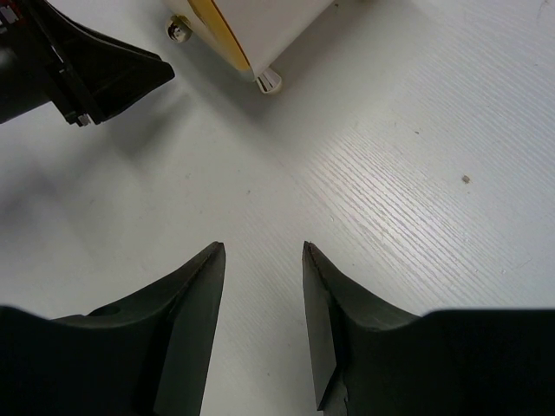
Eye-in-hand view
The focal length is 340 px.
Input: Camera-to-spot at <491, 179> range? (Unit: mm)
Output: Somewhere near 267 millimeters.
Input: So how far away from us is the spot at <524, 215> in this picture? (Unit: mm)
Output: The spot at <524, 215> sits about 256 millimeters away.
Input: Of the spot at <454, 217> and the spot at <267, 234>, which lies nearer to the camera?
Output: The nearer one is the spot at <454, 217>.
